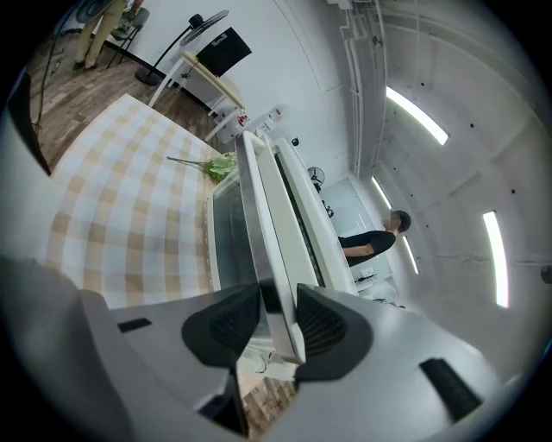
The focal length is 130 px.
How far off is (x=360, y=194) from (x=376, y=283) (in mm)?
3471

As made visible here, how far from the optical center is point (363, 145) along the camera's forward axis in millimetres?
3474

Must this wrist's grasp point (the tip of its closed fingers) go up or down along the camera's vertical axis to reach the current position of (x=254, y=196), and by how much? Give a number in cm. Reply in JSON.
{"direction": "up", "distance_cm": 7.8}

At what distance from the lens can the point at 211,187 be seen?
0.39m

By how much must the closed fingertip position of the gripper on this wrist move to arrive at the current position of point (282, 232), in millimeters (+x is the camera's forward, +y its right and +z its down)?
(39, 11, -42)

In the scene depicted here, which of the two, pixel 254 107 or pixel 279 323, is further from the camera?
pixel 254 107

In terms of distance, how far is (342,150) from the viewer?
3969 millimetres

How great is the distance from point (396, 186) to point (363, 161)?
1.51 meters

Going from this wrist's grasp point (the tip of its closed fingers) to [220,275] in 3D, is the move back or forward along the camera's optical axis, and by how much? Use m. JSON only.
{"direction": "forward", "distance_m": 0.144}

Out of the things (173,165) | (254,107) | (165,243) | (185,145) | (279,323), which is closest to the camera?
(279,323)

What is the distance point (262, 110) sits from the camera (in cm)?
226.8

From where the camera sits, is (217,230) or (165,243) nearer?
(165,243)

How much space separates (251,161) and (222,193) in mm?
206

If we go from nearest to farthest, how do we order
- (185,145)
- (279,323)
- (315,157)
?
(279,323)
(185,145)
(315,157)

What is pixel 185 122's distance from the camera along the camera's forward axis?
1360 millimetres

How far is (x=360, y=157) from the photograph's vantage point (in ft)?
13.07

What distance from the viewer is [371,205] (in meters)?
4.42

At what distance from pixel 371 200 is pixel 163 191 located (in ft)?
18.97

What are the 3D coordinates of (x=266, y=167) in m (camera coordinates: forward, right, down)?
(0.172, -0.018, -0.077)

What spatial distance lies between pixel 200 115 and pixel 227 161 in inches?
96.45

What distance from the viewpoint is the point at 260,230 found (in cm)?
11.2

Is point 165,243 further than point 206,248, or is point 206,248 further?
point 206,248

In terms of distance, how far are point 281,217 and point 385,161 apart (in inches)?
221.41

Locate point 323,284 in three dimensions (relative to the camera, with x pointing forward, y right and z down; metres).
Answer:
(0.156, 0.057, 0.080)

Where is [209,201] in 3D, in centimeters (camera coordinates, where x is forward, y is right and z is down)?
(32.4, -18.9, -5.7)

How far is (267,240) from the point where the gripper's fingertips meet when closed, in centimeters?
3.8

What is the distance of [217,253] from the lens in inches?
10.64
